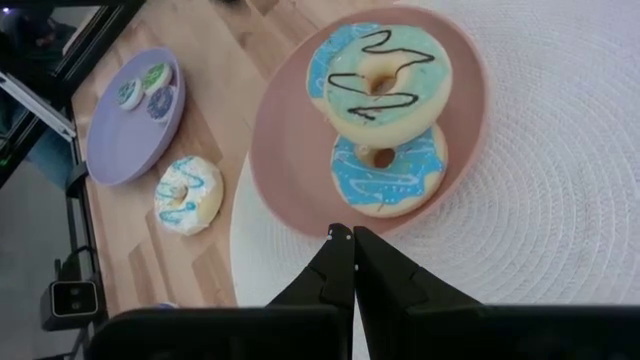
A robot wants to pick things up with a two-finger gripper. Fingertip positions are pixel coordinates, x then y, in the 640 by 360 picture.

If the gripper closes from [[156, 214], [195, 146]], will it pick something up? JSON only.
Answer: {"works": false, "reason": "slips"}

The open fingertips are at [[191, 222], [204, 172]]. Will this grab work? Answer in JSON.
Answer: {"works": false, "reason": "too_narrow"}

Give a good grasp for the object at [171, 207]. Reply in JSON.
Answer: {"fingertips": [[183, 238], [211, 156]]}

